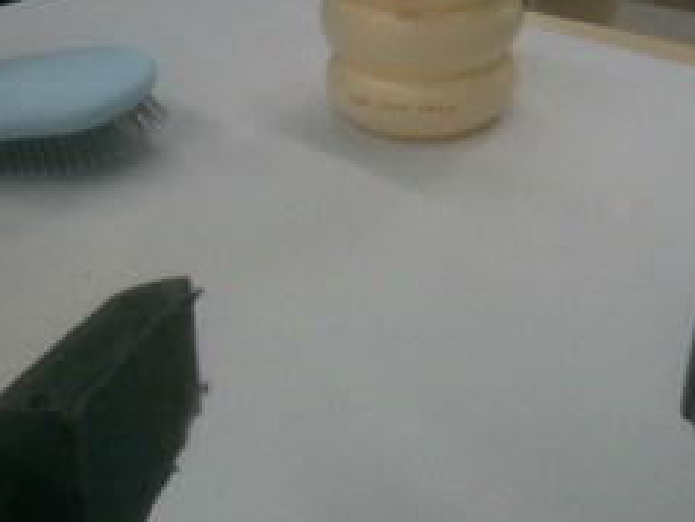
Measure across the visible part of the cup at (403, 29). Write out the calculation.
Actual span ≈ 9.5 cm
Opposite edges: (324, 29), (517, 29)
Apparent span = 517 - 324 = 193 px
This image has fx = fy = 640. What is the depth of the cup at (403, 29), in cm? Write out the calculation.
Distance from the camera = focal length * actual span / apparent span = 640 * 9.5 / 193 = 31.5 cm
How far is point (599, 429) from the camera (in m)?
0.187
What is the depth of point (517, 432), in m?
0.187
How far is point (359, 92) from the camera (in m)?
0.318
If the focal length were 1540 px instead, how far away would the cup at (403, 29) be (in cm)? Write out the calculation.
Distance from the camera = focal length * actual span / apparent span = 1540 * 9.5 / 193 = 75.8 cm
